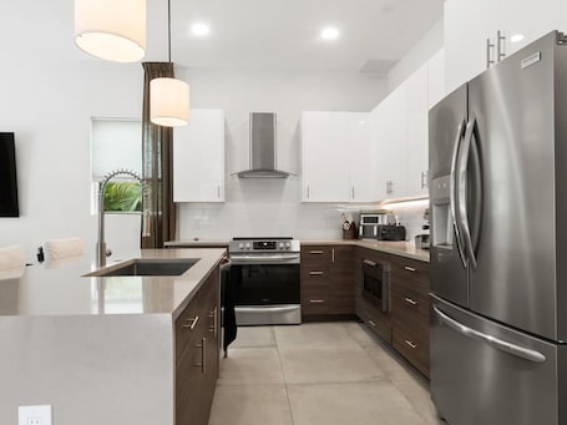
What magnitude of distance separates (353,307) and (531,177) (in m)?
3.08

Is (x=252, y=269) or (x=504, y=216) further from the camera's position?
(x=252, y=269)

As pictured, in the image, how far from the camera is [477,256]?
170cm

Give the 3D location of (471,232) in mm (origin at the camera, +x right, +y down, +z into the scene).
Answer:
(834, 89, 1723)

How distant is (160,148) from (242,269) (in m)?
1.76

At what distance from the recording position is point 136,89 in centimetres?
470

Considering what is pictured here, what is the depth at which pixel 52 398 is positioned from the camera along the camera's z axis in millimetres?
929

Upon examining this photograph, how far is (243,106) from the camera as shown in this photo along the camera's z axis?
485 cm

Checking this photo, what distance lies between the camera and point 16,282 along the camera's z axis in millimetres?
1390

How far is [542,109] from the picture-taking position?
4.55ft

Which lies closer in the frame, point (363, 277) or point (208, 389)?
point (208, 389)

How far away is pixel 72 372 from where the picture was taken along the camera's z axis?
93 cm

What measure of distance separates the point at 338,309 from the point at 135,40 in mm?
3439

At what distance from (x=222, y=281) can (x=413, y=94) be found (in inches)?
90.2

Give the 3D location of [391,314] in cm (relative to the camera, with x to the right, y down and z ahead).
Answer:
(89, 84, 317)

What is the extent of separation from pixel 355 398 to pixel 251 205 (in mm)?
2866

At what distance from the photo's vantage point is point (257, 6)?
11.2ft

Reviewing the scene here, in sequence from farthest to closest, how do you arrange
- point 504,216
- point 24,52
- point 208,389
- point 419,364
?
1. point 24,52
2. point 419,364
3. point 208,389
4. point 504,216

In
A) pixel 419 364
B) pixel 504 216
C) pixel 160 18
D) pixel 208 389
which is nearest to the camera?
pixel 504 216

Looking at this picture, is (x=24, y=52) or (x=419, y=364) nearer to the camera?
(x=419, y=364)

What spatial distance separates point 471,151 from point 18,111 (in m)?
4.97

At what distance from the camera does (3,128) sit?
4.55 meters

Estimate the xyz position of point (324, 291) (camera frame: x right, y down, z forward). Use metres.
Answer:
(0.45, 0.87, 4.28)
